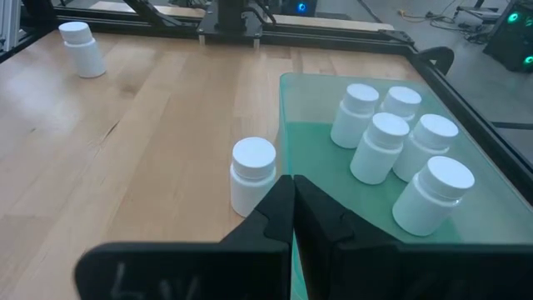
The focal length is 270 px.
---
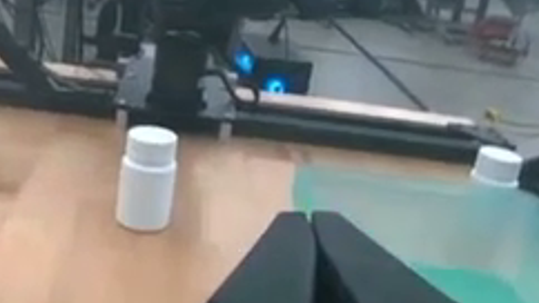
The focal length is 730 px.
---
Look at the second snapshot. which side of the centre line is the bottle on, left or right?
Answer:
Left
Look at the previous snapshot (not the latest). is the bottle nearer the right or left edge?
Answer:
Right
